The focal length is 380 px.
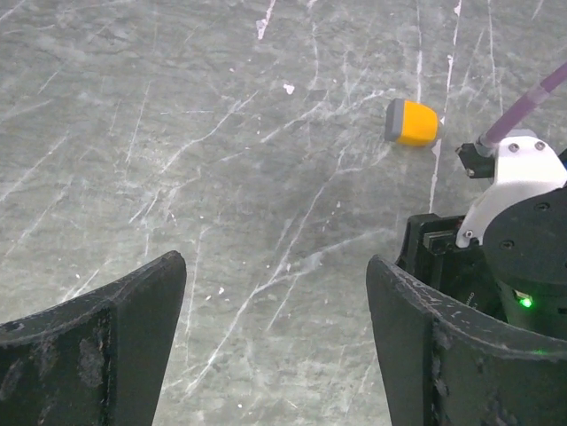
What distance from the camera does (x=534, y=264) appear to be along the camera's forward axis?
0.148m

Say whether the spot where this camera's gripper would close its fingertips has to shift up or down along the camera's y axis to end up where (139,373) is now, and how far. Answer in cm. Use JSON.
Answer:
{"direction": "down", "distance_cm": 2.6}

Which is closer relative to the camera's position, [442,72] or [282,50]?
[282,50]

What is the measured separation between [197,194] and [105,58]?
0.553ft

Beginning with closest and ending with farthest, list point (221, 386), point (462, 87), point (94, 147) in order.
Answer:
1. point (221, 386)
2. point (94, 147)
3. point (462, 87)

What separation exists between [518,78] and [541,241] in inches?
15.96

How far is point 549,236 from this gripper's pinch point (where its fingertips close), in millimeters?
114

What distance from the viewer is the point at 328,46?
43.1 cm

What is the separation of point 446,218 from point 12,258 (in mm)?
356

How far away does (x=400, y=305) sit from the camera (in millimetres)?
103

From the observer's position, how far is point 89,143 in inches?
14.39

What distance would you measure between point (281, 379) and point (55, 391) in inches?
12.06

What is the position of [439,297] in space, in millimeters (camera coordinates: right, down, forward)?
(41, 22, 99)

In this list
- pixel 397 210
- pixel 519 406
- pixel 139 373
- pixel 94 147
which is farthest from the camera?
pixel 397 210

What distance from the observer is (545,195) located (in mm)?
173

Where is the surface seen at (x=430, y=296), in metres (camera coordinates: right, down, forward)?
(0.039, 0.022, 0.099)

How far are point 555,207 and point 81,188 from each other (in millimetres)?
361

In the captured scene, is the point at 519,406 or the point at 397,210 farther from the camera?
the point at 397,210

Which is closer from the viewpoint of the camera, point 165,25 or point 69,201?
point 69,201

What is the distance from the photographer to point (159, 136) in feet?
1.239

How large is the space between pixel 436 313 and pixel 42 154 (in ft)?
1.249

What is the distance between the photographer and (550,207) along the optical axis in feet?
0.546

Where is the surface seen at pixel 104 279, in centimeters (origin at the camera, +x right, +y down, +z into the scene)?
(-16.0, 5.9, 34.2)

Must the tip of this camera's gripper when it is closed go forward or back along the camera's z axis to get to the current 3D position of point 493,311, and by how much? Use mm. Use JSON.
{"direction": "forward", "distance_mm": 74}

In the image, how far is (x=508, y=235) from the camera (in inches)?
6.51

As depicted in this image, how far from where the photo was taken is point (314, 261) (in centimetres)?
37.6

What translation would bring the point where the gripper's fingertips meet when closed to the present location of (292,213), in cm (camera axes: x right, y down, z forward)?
(1.3, -1.8, 23.3)
